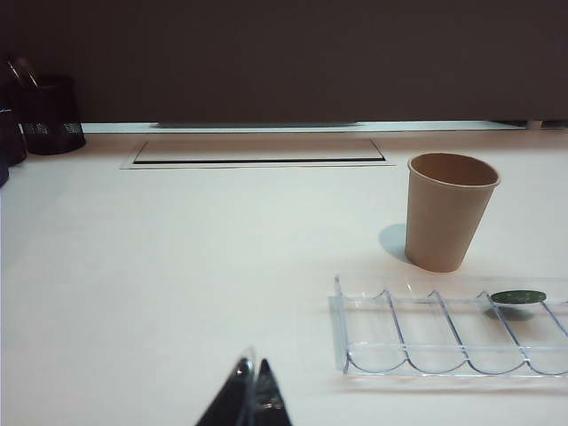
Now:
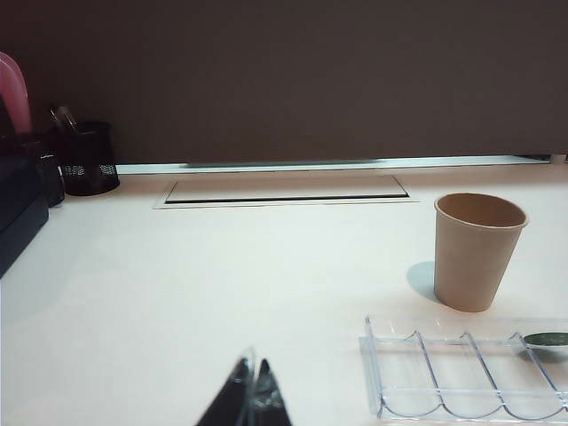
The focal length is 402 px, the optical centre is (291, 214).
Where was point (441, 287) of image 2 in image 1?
[412, 247]
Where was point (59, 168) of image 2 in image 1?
[20, 125]
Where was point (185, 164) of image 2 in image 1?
[156, 124]
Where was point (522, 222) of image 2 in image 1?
[494, 181]
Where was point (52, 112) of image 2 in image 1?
[10, 63]
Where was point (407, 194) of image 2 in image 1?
[384, 158]
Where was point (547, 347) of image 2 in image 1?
[513, 305]
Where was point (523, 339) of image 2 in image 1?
[490, 297]
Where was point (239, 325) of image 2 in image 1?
[207, 285]
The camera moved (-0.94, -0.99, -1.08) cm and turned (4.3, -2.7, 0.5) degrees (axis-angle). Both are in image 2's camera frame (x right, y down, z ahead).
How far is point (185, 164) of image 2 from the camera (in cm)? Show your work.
Match in image 1: (156, 124)
Lens distortion: small
With the camera's turn undone = (156, 124) rotated by (-4.3, 2.7, -0.5) degrees = (178, 157)
Parallax in x = 178 - 185 = -7 px, too small to triangulate
Depth by eye ~ 72.3 cm
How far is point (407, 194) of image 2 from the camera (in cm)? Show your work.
Match in image 1: (384, 158)
Lens distortion: small
With the camera's turn undone = (384, 158) rotated by (-4.3, 2.7, -0.5) degrees = (403, 187)
Parallax in y = 187 - 194 = -7 px, too small to triangulate
Depth by eye ~ 62.4 cm
